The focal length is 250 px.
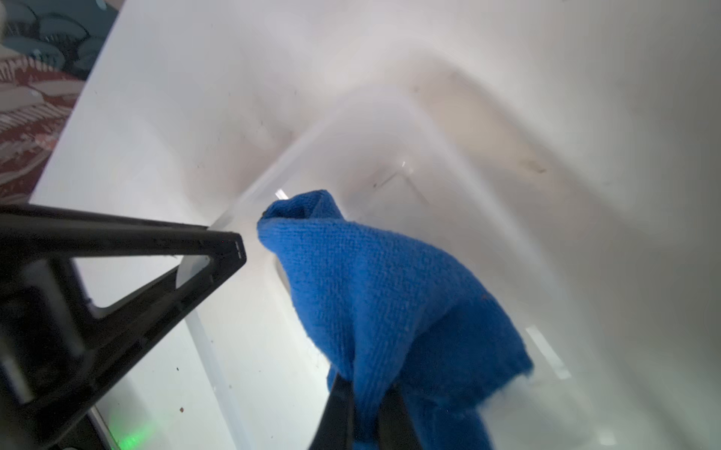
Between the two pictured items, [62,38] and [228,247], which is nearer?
[228,247]

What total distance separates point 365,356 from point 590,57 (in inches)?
6.89

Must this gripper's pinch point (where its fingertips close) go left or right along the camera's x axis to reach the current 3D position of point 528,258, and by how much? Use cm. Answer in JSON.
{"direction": "right", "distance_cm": 8.9}

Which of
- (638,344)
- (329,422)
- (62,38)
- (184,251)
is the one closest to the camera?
(329,422)

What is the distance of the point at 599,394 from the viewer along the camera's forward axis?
125mm

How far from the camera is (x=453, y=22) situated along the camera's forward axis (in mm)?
150

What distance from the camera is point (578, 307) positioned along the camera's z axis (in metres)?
0.129

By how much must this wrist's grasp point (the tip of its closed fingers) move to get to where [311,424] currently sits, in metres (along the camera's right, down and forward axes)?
(-0.033, 0.075, 0.073)

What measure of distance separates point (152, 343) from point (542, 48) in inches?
8.74

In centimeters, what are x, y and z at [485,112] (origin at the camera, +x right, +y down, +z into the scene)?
(7.1, -5.9, 14.3)

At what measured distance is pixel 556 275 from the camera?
0.432ft

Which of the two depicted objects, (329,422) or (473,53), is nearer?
(329,422)

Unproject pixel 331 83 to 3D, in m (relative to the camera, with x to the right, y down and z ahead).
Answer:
(-0.020, -0.089, 0.171)

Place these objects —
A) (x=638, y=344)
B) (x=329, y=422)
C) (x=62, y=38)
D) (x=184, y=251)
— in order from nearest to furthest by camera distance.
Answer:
(x=329, y=422) → (x=184, y=251) → (x=638, y=344) → (x=62, y=38)

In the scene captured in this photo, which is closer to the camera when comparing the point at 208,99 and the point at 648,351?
the point at 648,351

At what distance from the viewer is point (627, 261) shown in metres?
0.123

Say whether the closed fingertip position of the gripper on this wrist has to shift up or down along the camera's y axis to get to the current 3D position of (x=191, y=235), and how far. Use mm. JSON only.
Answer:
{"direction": "up", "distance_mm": 46}

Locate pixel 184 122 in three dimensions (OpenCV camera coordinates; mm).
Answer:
(-145, -78, 209)

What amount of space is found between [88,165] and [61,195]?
4.7cm

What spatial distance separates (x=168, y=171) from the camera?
0.698 feet

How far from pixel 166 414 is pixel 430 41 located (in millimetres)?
324

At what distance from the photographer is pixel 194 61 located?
0.683 ft

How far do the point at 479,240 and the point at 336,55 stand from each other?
0.145 m

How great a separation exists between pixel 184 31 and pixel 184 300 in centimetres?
22.4

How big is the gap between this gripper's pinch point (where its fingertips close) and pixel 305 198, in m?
0.068

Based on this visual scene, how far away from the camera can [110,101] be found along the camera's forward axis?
23.8cm

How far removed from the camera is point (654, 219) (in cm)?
12.1
